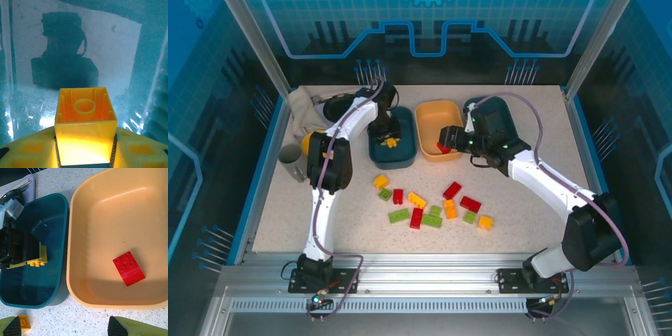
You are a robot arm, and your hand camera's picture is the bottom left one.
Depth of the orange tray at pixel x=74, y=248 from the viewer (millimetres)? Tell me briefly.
Looks like 283mm.
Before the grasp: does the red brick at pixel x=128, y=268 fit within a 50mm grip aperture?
yes
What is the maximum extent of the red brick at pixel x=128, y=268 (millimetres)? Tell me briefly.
close to 49mm
